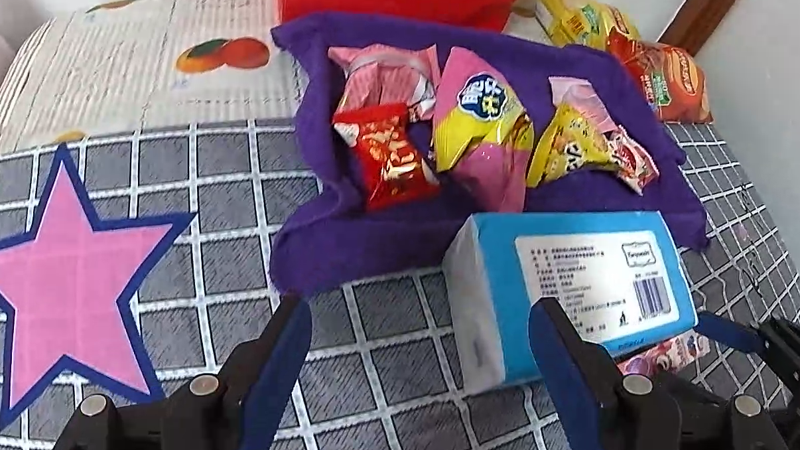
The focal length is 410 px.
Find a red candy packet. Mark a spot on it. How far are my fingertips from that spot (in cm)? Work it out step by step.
Where the fingertips would meet: pixel (419, 304), depth ~ 13.1 cm
Red candy packet: pixel (395, 173), depth ~ 25.5 cm
Forward = object depth - fingertip depth = 25.5 - 13.1 = 12.4 cm
Right of the fingertips ~ -1.5 cm
Down from the fingertips ~ -5.0 cm
Straight-line distance = sqrt(forward**2 + right**2 + down**2) = sqrt(12.4**2 + (-1.5)**2 + (-5.0)**2) = 13.5 cm
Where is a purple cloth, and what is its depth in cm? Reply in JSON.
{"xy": [329, 242], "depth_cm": 21.0}
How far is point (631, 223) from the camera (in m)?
0.243
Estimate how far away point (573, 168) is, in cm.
30.0
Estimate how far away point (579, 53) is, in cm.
40.3
